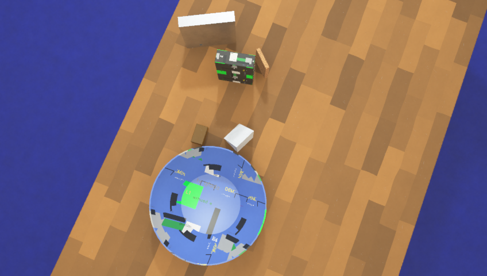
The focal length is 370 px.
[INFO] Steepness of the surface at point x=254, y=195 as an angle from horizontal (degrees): 50 degrees
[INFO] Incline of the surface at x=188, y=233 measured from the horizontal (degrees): 47 degrees
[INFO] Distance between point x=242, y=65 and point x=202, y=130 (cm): 17.8 centimeters
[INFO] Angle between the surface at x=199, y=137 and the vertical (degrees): 90 degrees
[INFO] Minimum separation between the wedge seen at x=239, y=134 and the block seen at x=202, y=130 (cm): 4.0 centimeters
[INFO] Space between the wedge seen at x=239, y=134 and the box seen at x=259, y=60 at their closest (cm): 12.4 centimeters
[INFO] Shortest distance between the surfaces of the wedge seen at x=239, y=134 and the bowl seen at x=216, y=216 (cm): 0.9 centimeters
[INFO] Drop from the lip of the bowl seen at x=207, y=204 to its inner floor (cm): 6.5 centimeters
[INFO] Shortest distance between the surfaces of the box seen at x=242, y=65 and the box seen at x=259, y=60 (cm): 1.7 centimeters
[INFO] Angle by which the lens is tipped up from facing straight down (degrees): 9 degrees
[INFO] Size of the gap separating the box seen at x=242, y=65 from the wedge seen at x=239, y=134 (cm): 9.7 centimeters
